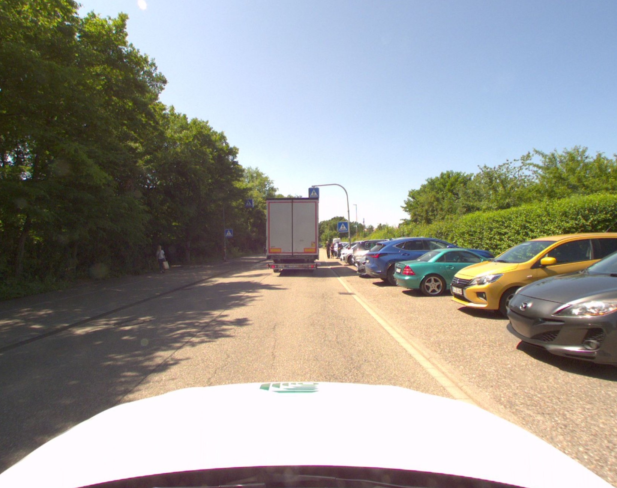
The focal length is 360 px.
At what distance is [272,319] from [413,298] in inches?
171

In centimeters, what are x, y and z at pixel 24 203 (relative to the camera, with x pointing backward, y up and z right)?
(-1129, 131, -932)

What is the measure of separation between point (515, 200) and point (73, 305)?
2120 cm

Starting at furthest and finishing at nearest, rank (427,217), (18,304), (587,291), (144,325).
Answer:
(427,217), (18,304), (144,325), (587,291)

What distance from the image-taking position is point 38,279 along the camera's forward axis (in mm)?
12509

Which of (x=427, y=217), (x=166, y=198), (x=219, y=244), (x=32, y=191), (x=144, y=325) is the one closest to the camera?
(x=144, y=325)

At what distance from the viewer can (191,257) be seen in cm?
3289

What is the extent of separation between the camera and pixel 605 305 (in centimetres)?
408

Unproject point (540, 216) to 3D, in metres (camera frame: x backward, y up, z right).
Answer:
(-13.12, 0.95, 7.93)

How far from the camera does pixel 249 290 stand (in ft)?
40.0

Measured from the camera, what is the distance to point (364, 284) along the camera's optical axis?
13.6m

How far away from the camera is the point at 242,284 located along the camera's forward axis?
1435 centimetres

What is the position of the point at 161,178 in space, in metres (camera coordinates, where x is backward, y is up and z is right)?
(-24.29, 4.46, -10.18)

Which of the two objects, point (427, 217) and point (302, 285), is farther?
point (427, 217)

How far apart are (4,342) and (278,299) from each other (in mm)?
6085

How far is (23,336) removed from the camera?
6.28 metres

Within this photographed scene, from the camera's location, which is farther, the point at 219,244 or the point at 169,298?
the point at 219,244

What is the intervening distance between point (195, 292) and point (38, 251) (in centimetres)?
745

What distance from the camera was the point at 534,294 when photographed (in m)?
4.78

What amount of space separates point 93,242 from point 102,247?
49cm

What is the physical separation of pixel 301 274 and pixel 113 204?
9.52 meters

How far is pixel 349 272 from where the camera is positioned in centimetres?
1937

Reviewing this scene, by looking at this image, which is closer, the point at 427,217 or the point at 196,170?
the point at 196,170
